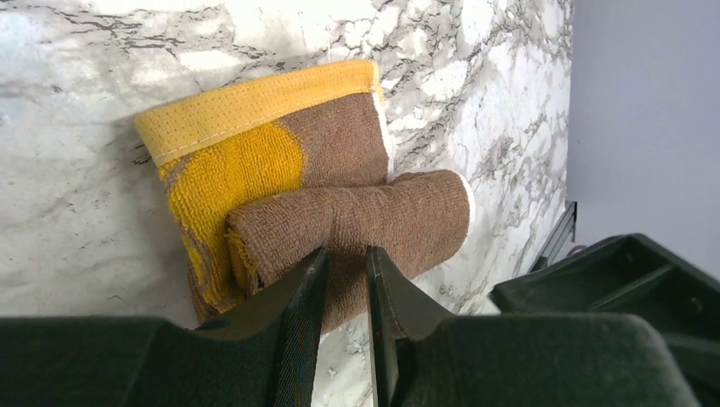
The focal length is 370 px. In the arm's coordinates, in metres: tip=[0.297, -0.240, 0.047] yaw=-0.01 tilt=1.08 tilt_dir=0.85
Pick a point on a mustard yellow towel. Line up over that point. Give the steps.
Mustard yellow towel: at (278, 133)
Going straight down, the gripper lands at: (345, 253)
Error right in the picture ≈ -0.015 m
Error up in the picture ≈ 0.048 m
Picture right, in the arm's axes = (cos(yaw), sin(yaw)) = (cos(-0.01), sin(-0.01)) = (1.000, -0.010)
Picture up, in the arm's axes = (-sin(yaw), cos(yaw)) = (0.010, 1.000)
Move = error right · picture right + error up · picture up = -0.015 · (1.000, -0.010) + 0.048 · (0.010, 1.000) = (-0.015, 0.048) m
Target = tip + move = (0.297, -0.240) + (-0.015, 0.048) = (0.282, -0.192) m
Length of the move = √((-0.015)² + 0.048²) = 0.050 m
Lined up to begin with (within 0.02 m)? 0.050 ≥ 0.02, so no
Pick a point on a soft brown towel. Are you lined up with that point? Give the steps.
Soft brown towel: at (408, 216)
Going straight down, the gripper lands at: (345, 253)
Error right in the picture ≈ 0.034 m
Error up in the picture ≈ 0.012 m
Picture right, in the arm's axes = (cos(yaw), sin(yaw)) = (cos(-0.01), sin(-0.01)) = (1.000, -0.010)
Picture up, in the arm's axes = (-sin(yaw), cos(yaw)) = (0.010, 1.000)
Move = error right · picture right + error up · picture up = 0.034 · (1.000, -0.010) + 0.012 · (0.010, 1.000) = (0.034, 0.012) m
Target = tip + move = (0.297, -0.240) + (0.034, 0.012) = (0.331, -0.228) m
Length of the move = √(0.034² + 0.012²) = 0.036 m
Lined up (within 0.02 m)? 0.036 ≥ 0.02, so no
